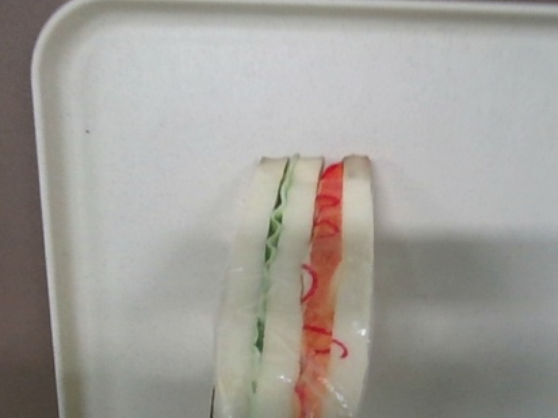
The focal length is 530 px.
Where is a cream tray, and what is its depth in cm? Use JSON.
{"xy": [539, 142], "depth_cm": 21.8}
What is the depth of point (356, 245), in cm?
18.9
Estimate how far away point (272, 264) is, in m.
0.181
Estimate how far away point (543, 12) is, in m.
0.203
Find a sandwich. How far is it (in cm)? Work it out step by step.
Pixel: (294, 359)
Endpoints: (216, 366), (366, 377)
Size in pixels = sqrt((366 - 216)^2 + (377 - 366)^2) = 150 px
Actual size: about 4.6 cm
Distance = focal length * actual size / size in pixels = 530 * 4.6 / 150 = 16.3 cm
